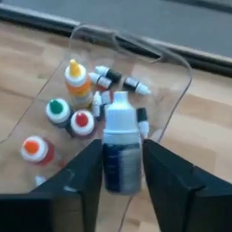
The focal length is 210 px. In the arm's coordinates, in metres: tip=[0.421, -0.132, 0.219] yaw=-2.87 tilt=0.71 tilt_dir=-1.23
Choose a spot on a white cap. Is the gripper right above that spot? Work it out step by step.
White cap: at (120, 116)
Where the gripper would land: (127, 151)
Gap right in the image ≈ -0.003 m
Gap up in the image ≈ 0.012 m
Image right, in the arm's axes = (cos(yaw), sin(yaw)) = (cos(-2.87), sin(-2.87)) = (-0.963, -0.268)
Image up, in the arm's axes = (-sin(yaw), cos(yaw)) = (0.268, -0.963)
Move = gap right × image right + gap up × image up = -0.003 × (-0.963, -0.268) + 0.012 × (0.268, -0.963) = (0.006, -0.011) m
Goal = tip + move = (0.421, -0.132) + (0.006, -0.011) = (0.427, -0.143) m
Length of the move = √(0.006² + (-0.011)²) = 0.013 m
Lined up (within 0.02 m)? 0.013 < 0.02, so yes
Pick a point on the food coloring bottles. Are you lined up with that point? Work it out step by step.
Food coloring bottles: at (82, 122)
Where the gripper would land: (127, 151)
Gap right in the image ≈ -0.047 m
Gap up in the image ≈ 0.057 m
Image right, in the arm's axes = (cos(yaw), sin(yaw)) = (cos(-2.87), sin(-2.87)) = (-0.963, -0.268)
Image up, in the arm's axes = (-sin(yaw), cos(yaw)) = (0.268, -0.963)
Move = gap right × image right + gap up × image up = -0.047 × (-0.963, -0.268) + 0.057 × (0.268, -0.963) = (0.061, -0.042) m
Goal = tip + move = (0.421, -0.132) + (0.061, -0.042) = (0.482, -0.174) m
Length of the move = √(0.061² + (-0.042)²) = 0.074 m
Lined up (within 0.02 m)? 0.074 ≥ 0.02, so no
